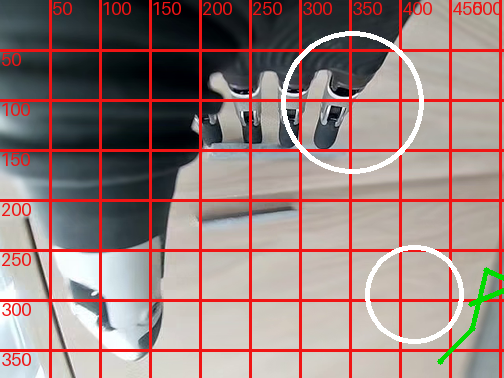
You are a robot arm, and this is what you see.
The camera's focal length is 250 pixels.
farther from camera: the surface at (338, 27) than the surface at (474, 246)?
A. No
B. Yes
A. No
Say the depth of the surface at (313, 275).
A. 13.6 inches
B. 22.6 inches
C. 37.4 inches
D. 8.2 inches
A. 13.6 inches
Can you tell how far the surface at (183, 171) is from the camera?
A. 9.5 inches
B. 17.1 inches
A. 9.5 inches
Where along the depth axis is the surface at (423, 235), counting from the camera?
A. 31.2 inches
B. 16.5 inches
B. 16.5 inches
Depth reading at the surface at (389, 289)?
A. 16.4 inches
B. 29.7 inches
A. 16.4 inches
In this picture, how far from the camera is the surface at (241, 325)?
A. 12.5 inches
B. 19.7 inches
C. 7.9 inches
A. 12.5 inches
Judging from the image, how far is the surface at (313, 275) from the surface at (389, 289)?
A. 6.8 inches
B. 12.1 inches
A. 6.8 inches
